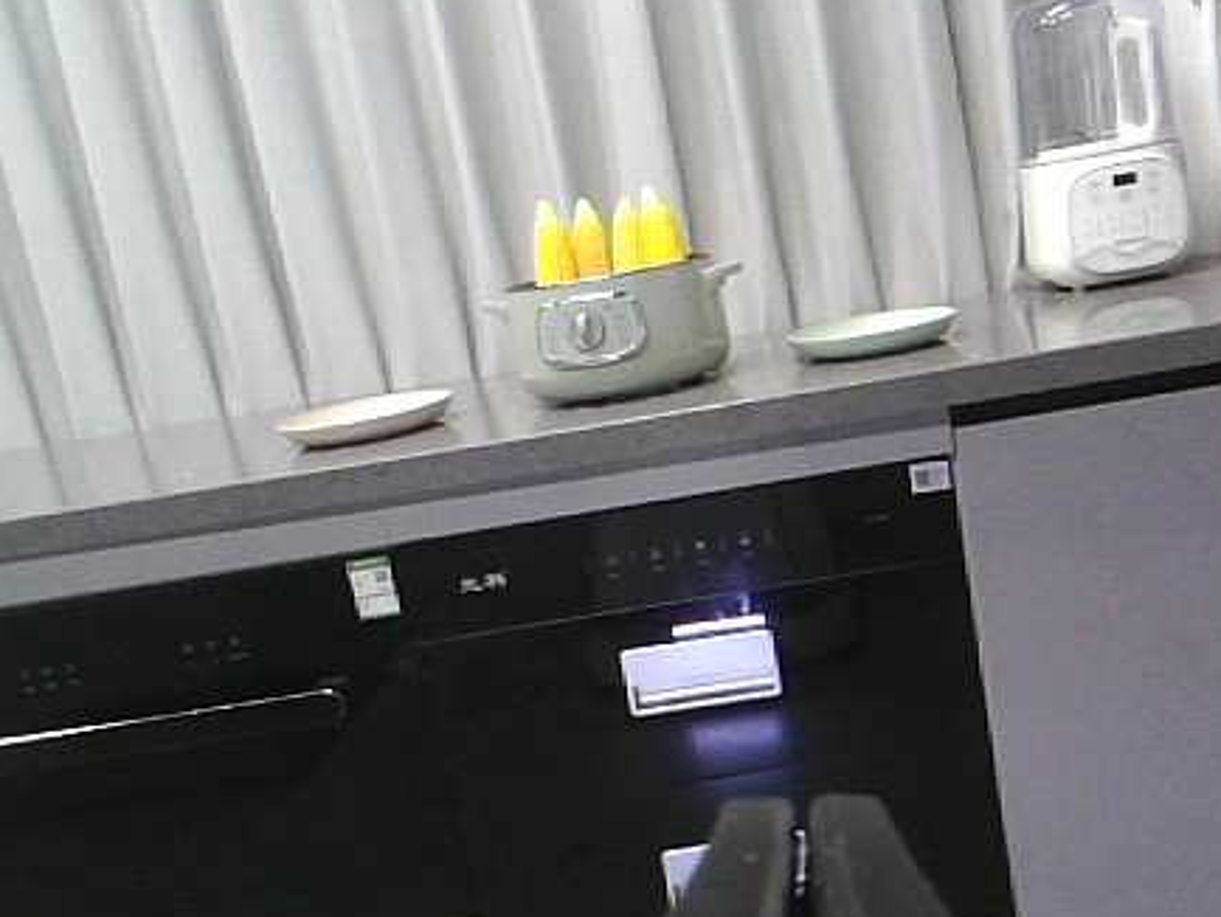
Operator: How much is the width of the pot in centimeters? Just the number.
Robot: 13
